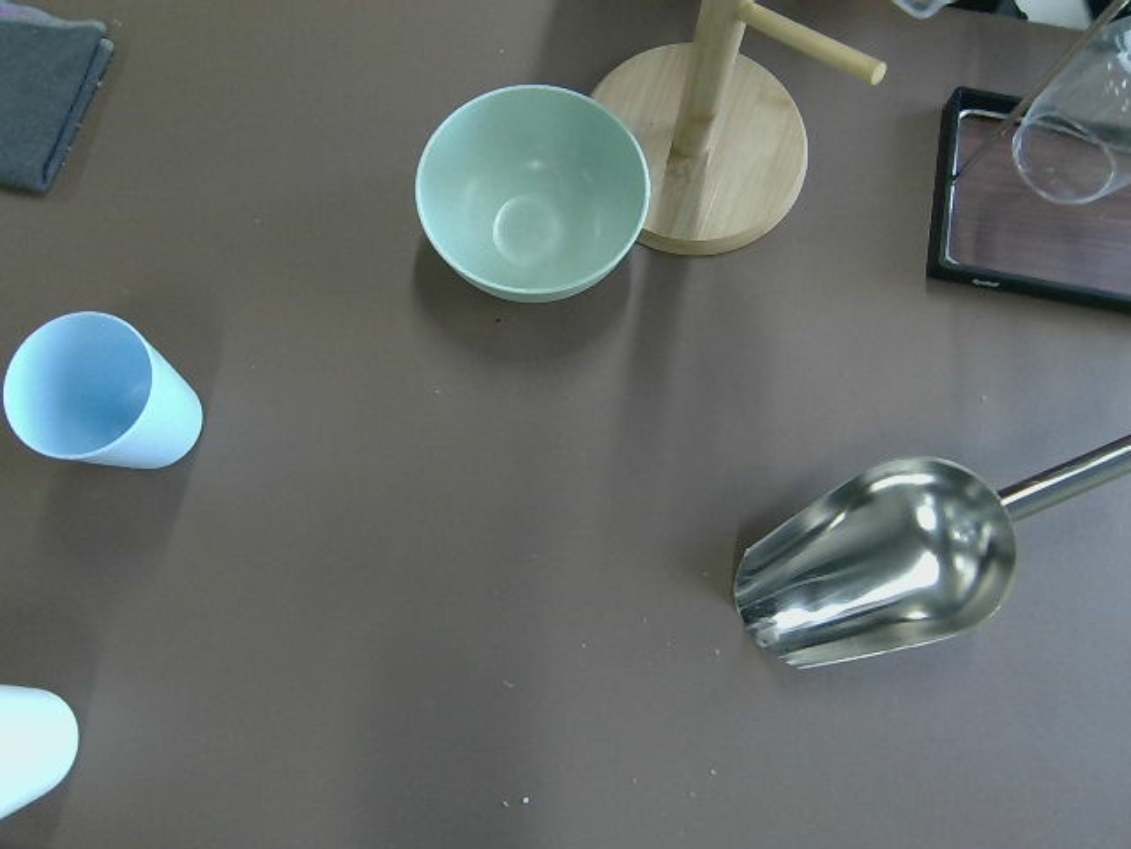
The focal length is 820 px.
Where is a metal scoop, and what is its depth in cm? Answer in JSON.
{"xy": [893, 565], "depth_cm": 44.4}
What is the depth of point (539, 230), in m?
0.513
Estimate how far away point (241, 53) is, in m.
0.555
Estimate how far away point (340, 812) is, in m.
0.437
